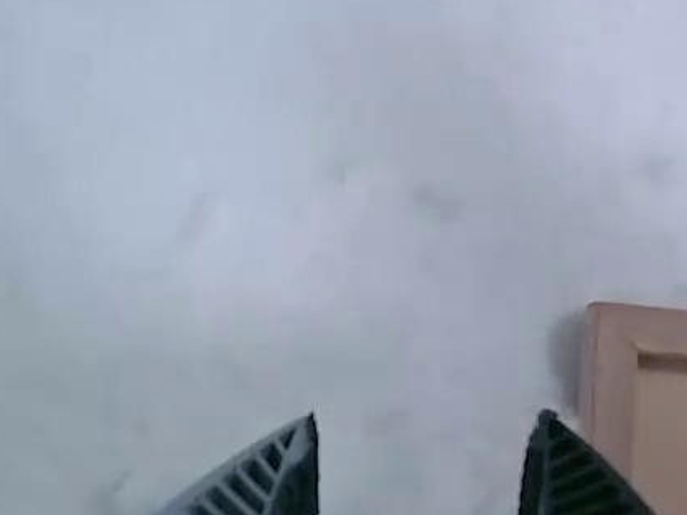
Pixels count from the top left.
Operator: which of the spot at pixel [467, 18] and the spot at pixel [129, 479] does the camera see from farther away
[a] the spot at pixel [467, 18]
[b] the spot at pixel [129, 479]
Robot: a
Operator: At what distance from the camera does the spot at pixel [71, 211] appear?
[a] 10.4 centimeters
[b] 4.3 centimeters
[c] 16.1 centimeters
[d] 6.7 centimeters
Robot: c
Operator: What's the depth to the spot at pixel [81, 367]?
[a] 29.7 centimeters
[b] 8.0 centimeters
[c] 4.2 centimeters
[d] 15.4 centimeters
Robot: d
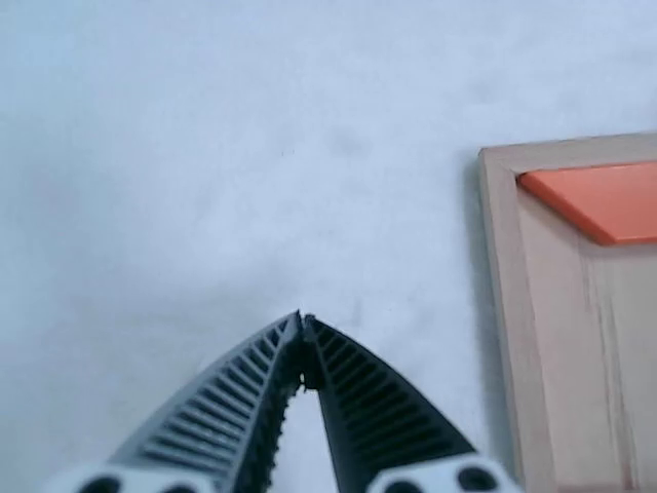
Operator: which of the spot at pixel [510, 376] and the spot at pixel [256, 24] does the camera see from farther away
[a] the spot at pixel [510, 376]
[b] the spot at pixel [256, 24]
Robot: b
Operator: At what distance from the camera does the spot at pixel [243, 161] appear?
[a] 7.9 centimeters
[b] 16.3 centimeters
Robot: b
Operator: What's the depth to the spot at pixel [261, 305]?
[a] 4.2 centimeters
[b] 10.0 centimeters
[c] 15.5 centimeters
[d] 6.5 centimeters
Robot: c
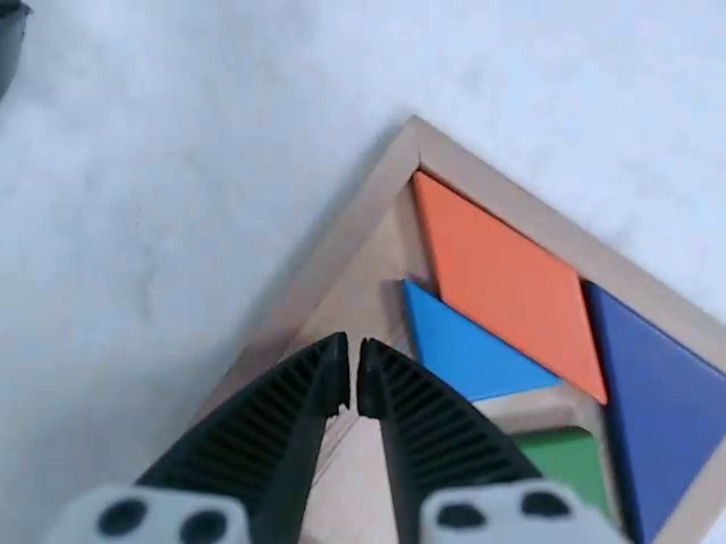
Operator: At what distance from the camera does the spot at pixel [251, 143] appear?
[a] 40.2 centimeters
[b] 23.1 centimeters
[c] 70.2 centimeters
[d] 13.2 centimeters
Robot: d
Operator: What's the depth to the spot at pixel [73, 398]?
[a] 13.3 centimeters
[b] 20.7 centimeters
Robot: a
